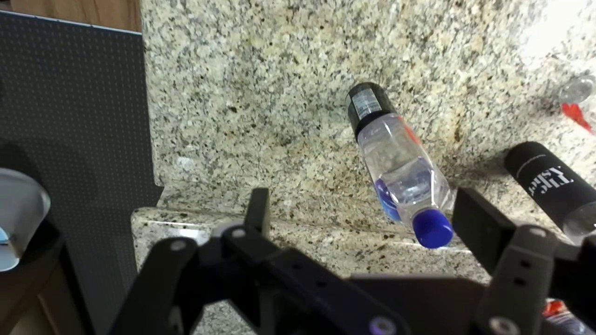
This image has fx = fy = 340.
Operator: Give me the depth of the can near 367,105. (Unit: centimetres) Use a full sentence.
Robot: The camera depth at the can near 367,105 is 45.7 cm.
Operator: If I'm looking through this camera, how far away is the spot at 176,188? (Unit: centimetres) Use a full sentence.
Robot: Measured from the camera, the spot at 176,188 is 60.4 cm away.
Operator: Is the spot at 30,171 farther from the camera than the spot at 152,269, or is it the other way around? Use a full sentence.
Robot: Comparing the spot at 152,269 and the spot at 30,171, the more distant object is the spot at 30,171.
